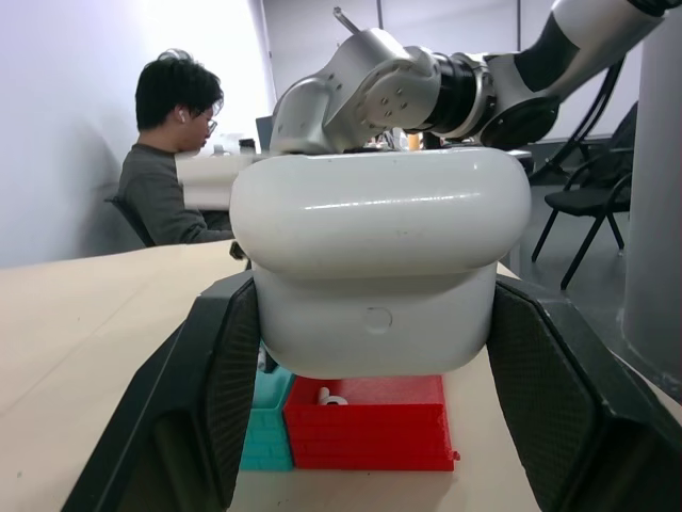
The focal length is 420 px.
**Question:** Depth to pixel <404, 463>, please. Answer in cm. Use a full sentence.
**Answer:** Pixel <404, 463> has a depth from the camera of 22.0 cm.

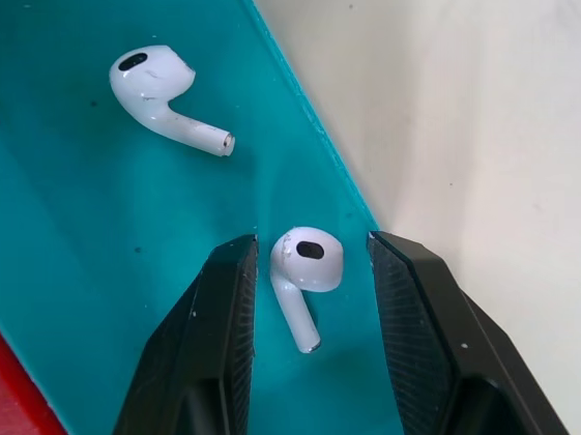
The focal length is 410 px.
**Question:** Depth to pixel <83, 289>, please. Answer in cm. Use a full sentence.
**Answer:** Pixel <83, 289> has a depth from the camera of 10.4 cm.

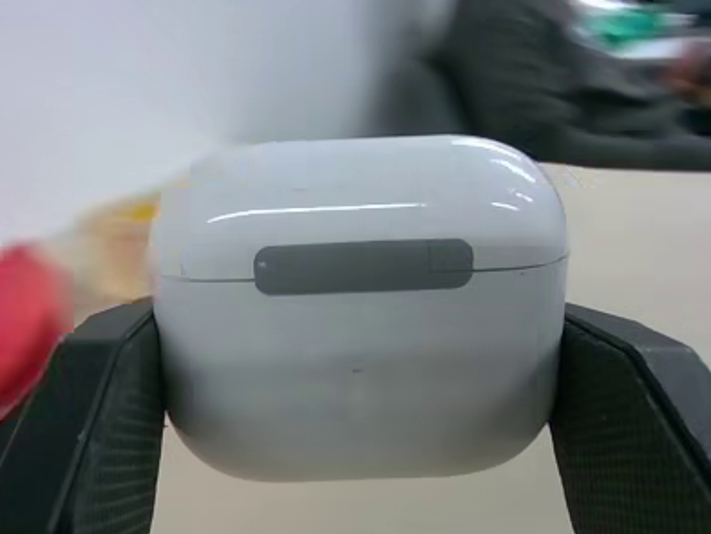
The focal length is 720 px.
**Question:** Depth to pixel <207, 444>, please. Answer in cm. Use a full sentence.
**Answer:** Pixel <207, 444> has a depth from the camera of 9.0 cm.

